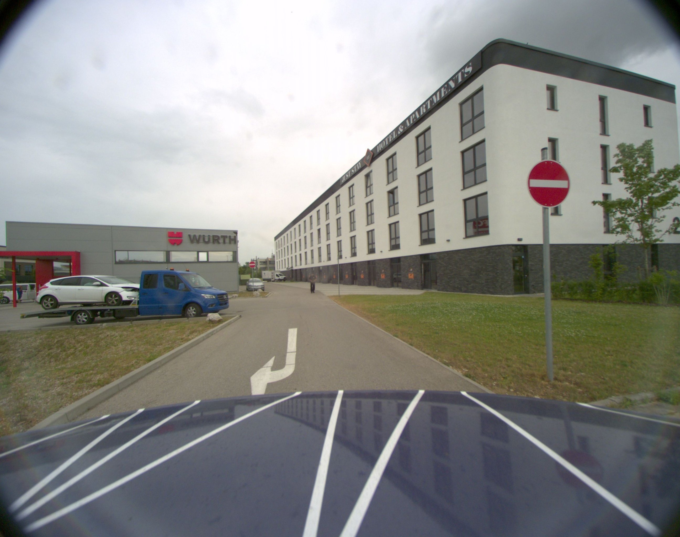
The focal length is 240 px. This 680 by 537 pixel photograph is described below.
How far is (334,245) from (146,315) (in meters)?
27.3

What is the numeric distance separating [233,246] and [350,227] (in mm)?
13921

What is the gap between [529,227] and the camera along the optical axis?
13754 millimetres

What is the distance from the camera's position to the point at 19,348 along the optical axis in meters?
8.04

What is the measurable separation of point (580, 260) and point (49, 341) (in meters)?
26.1

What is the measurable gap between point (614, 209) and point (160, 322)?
20.0 m

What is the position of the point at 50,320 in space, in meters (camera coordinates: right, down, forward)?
(-13.06, 2.19, 10.72)

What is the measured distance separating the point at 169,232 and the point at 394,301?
2225 centimetres

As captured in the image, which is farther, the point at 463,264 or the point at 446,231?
the point at 446,231

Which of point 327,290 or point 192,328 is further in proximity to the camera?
point 327,290

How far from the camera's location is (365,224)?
1059 inches

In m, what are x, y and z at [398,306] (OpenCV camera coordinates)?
(2.65, 1.65, 11.14)

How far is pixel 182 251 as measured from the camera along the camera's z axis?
23350mm

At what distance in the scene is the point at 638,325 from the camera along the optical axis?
5.98 metres

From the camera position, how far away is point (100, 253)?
68.3ft

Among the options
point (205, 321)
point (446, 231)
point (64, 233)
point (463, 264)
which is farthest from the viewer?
point (64, 233)

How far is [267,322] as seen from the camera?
30.9 ft

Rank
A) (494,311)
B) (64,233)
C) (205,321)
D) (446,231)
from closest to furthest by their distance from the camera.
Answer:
1. (494,311)
2. (205,321)
3. (446,231)
4. (64,233)

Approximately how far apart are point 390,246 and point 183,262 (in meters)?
20.3

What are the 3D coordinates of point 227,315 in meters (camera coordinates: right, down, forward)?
(-5.80, 2.25, 12.12)

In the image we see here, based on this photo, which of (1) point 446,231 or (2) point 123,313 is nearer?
(2) point 123,313

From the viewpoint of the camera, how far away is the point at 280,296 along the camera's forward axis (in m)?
20.2

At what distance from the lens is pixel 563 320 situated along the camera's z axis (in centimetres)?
685
